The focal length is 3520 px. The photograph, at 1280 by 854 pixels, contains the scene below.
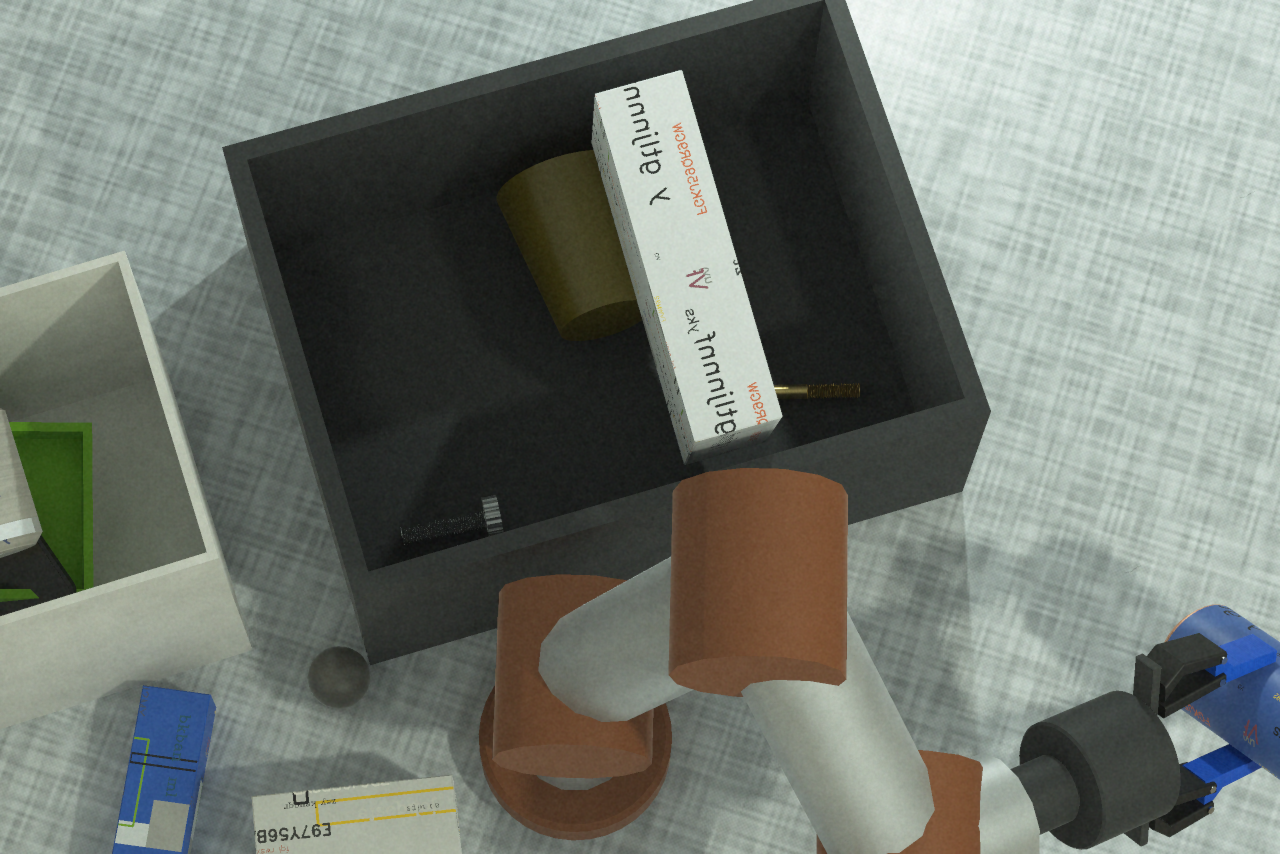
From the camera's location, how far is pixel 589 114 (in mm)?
2273

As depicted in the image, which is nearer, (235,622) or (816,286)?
(235,622)

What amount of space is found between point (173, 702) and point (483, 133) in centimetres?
41.0

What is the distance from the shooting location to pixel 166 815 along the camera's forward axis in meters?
2.18

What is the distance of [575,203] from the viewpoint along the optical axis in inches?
88.88

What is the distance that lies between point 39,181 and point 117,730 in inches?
14.95

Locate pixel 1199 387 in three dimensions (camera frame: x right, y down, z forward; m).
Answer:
(0.368, -0.026, 2.318)

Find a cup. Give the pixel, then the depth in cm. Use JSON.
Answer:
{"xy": [571, 245], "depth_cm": 225.4}

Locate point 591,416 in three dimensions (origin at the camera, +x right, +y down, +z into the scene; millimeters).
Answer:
(-32, -7, 2302)

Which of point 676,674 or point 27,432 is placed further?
point 27,432

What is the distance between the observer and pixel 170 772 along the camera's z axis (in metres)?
2.19

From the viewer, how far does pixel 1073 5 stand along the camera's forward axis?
240.0 centimetres

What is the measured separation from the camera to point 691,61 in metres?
2.24

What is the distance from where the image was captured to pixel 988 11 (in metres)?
2.40

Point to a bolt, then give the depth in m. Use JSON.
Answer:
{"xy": [816, 391], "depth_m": 2.299}

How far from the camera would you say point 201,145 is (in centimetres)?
235.9

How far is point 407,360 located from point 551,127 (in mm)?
181

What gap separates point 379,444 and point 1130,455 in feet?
1.61

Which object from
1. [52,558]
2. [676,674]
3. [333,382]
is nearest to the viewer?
[676,674]
